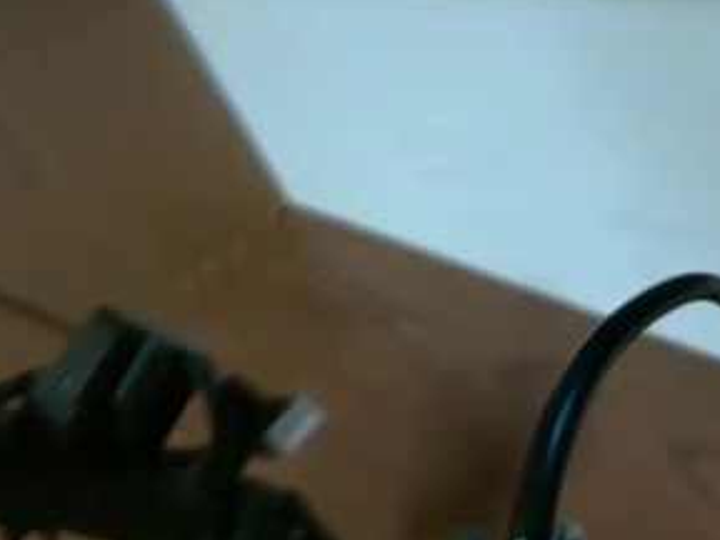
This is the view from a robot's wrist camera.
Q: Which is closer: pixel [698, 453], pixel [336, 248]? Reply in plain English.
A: Of the two, pixel [698, 453] and pixel [336, 248], the one nearest the camera is pixel [698, 453].
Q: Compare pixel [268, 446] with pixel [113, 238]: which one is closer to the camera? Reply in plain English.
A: In the depth comparison of pixel [268, 446] and pixel [113, 238], the closer one is pixel [268, 446].
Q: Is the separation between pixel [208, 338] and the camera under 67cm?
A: no
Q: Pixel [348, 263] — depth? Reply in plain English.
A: Looking through the camera, pixel [348, 263] is about 106.3cm away.
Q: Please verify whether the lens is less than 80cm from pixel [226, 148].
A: no
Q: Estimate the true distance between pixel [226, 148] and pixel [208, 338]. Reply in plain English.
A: Straight-line distance, pixel [226, 148] to pixel [208, 338]: 25.3cm.
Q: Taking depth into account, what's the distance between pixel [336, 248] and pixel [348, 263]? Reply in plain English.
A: Pixel [336, 248] and pixel [348, 263] sit about 4.8cm from each other.
